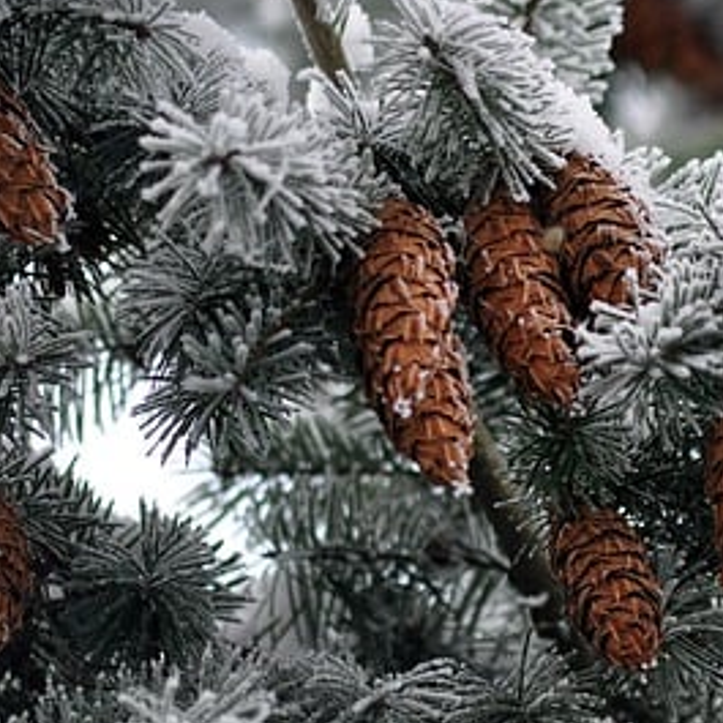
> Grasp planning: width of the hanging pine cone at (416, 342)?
26 mm.
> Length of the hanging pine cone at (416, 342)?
76 mm.
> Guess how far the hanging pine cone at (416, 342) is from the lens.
905 mm.
